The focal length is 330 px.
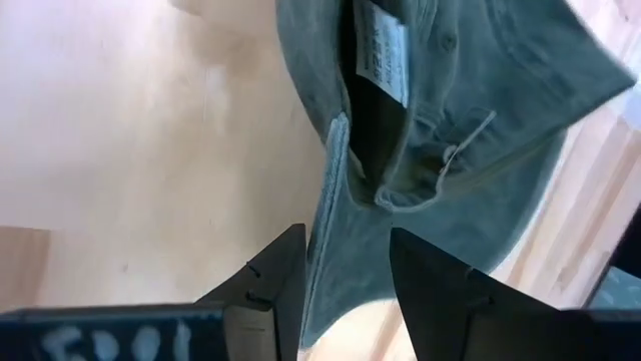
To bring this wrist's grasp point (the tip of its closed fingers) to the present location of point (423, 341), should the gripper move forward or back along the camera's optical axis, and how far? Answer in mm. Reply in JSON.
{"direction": "back", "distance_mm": 30}

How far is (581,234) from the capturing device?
33.9 centimetres

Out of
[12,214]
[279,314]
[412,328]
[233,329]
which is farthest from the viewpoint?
[12,214]

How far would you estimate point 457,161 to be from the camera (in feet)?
0.618

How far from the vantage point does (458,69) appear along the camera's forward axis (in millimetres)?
179

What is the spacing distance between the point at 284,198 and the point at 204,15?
9.8 cm

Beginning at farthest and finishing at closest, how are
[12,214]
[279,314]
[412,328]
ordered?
[12,214] → [412,328] → [279,314]

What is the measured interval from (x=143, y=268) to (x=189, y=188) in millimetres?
46

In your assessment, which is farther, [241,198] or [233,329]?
[241,198]

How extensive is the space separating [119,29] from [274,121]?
0.077 metres

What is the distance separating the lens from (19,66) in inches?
4.86

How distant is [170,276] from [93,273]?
0.034 metres

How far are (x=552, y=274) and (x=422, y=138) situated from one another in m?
0.268

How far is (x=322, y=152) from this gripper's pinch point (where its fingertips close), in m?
0.087

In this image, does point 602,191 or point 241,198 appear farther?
point 602,191

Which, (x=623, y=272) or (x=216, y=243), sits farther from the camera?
(x=623, y=272)

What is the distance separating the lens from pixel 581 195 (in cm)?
32.9

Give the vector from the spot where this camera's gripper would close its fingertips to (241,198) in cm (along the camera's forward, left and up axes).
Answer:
(6.4, 5.4, 1.1)

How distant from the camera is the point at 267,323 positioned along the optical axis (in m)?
0.056

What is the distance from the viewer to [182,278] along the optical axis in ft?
0.557

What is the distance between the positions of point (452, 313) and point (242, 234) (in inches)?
5.25

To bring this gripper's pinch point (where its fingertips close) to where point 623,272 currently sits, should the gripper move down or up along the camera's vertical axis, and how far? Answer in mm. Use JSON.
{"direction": "down", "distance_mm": 95}

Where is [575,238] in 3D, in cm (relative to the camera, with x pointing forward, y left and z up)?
(33.4, -26.3, -5.7)

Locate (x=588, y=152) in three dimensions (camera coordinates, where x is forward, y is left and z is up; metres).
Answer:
(0.309, -0.256, 0.030)

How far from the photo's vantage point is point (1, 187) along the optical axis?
12.9 cm

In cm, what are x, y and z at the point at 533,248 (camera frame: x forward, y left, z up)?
(31.1, -20.3, -6.2)

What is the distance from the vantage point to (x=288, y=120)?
0.175m
